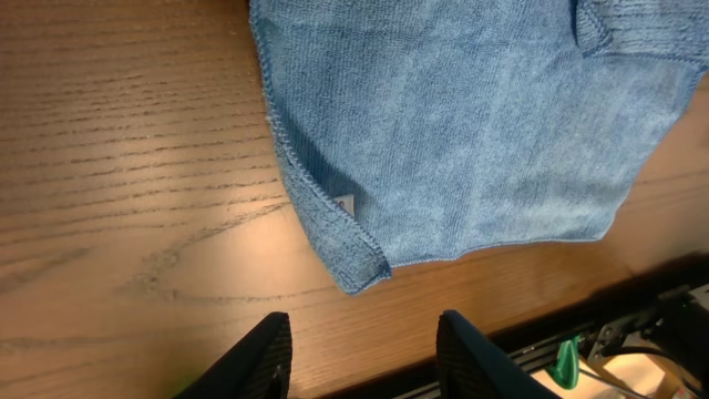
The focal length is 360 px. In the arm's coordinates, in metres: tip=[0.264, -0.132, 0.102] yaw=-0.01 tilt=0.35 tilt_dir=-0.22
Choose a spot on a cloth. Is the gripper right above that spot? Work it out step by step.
Cloth: pixel (479, 114)
Where the gripper would land: (289, 177)
Error right in the image ≈ 0.116 m
Error up in the image ≈ 0.015 m
Image right, in the arm's axes = (cos(yaw), sin(yaw)) = (cos(-0.01), sin(-0.01)) = (1.000, -0.010)
Image up, in the arm's axes = (-sin(yaw), cos(yaw)) = (0.010, 1.000)
Move = error right × image right + error up × image up = 0.116 × (1.000, -0.010) + 0.015 × (0.010, 1.000) = (0.116, 0.014) m
New position = tip + move = (0.264, -0.132) + (0.116, 0.014) = (0.380, -0.118) m
Length of the move = √(0.116² + 0.014²) = 0.117 m
Lined up (within 0.02 m)? 0.117 ≥ 0.02, so no
